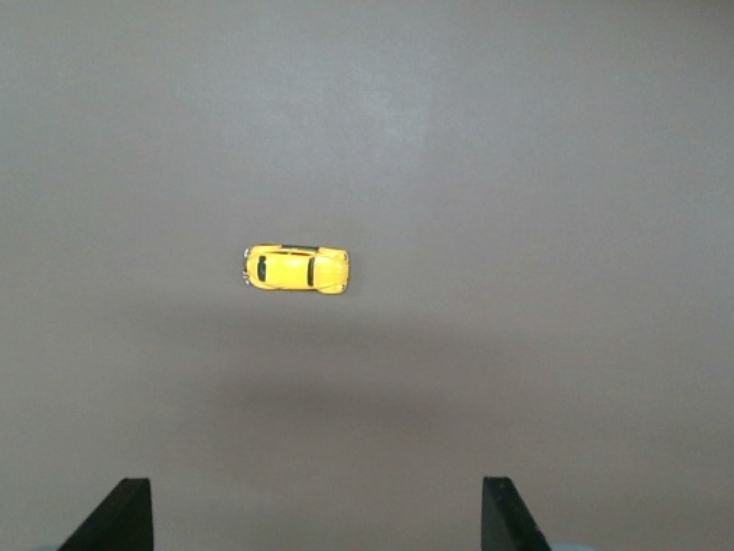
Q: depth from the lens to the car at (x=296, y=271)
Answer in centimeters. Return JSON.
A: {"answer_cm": 56.0}
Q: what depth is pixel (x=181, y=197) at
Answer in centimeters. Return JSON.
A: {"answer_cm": 58.3}
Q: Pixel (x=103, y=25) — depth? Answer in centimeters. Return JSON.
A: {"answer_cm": 55.7}
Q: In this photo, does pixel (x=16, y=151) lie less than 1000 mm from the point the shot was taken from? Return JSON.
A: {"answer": true}
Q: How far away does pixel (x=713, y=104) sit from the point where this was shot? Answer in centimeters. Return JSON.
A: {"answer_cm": 58.3}
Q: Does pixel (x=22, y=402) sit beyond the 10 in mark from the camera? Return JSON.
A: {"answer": true}
